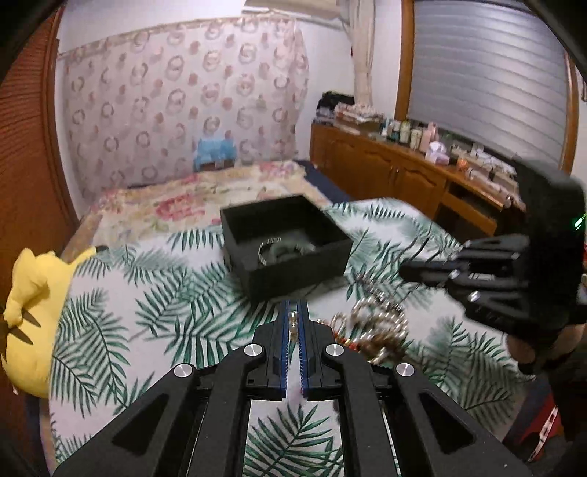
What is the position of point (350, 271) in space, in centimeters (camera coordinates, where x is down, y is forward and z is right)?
(2.9, 29.5, 7.7)

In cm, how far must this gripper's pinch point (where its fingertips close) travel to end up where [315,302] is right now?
12.6

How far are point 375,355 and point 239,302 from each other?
15.4 centimetres

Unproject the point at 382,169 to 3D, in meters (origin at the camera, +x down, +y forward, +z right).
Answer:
(-0.574, 1.449, 0.632)

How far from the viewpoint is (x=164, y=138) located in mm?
1554

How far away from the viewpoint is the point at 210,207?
1.001 meters

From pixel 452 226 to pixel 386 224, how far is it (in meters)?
1.293

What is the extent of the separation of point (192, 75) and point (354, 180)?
66.06 inches

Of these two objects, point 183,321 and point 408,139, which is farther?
point 408,139

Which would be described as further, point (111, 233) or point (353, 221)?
point (111, 233)

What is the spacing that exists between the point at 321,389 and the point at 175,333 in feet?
0.644

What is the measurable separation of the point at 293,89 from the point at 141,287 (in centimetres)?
217.2

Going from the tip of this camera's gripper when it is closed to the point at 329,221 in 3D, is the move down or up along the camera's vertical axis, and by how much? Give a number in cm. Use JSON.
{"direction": "up", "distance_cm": 7.2}

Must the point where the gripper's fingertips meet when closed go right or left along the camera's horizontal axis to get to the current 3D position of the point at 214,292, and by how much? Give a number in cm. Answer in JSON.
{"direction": "left", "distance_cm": 9.3}

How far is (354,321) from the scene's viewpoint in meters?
0.233

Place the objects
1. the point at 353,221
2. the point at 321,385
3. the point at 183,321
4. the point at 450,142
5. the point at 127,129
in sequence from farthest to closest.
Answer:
the point at 127,129 → the point at 450,142 → the point at 353,221 → the point at 183,321 → the point at 321,385

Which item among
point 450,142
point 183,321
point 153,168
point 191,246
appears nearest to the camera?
point 183,321

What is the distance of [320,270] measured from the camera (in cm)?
25.8

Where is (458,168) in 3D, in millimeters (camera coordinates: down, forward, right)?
(-542, 1138, 1097)

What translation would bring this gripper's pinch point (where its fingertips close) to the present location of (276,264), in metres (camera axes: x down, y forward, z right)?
(-0.021, 0.087, -0.016)

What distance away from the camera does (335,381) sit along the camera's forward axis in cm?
6.7

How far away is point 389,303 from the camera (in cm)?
25.3

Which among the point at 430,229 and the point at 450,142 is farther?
the point at 450,142

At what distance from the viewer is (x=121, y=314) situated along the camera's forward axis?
0.207 metres

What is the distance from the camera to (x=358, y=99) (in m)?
1.722

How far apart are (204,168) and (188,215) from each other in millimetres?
927

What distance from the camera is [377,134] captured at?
156.7 centimetres
